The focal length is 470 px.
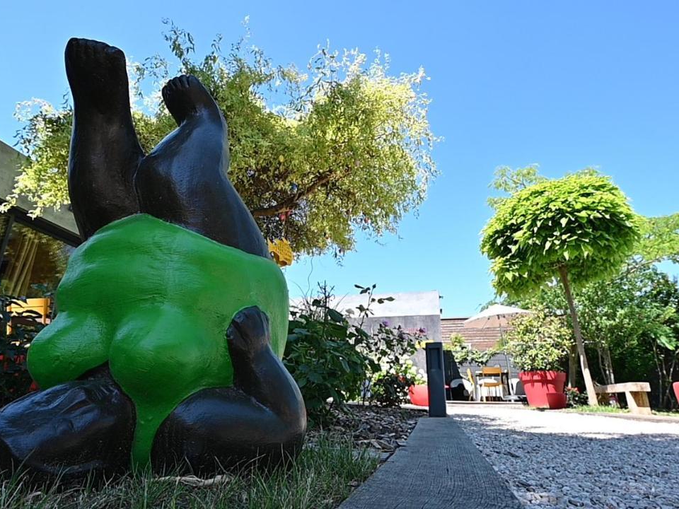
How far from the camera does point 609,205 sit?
753cm

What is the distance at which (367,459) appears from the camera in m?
1.81

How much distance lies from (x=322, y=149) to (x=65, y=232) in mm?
4810

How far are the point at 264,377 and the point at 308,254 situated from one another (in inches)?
290

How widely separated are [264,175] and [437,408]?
3.95 m

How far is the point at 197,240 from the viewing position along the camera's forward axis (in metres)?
1.58

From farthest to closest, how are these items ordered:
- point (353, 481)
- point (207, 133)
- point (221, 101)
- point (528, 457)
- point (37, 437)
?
point (221, 101)
point (528, 457)
point (207, 133)
point (353, 481)
point (37, 437)

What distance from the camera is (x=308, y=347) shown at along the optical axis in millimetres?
3039

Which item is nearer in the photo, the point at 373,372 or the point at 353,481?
the point at 353,481

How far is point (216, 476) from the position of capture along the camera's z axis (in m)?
1.35

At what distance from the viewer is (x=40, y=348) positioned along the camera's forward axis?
1450 millimetres

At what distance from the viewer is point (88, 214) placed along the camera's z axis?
183 cm

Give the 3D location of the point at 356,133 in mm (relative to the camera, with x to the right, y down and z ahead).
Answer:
(238, -1744, 6707)

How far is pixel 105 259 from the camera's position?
1.56 metres

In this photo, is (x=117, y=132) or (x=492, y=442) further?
(x=492, y=442)

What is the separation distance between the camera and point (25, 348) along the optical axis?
3077mm

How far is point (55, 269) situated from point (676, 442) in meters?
8.53

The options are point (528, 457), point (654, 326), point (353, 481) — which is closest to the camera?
point (353, 481)

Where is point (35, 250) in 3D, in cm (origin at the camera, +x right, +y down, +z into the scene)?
(-493, -6, 757)

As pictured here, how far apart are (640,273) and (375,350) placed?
327 inches

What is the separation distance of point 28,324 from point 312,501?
407 centimetres

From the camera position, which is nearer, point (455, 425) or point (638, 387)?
point (455, 425)

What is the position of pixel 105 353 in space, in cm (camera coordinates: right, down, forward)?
(-72, 30, 144)
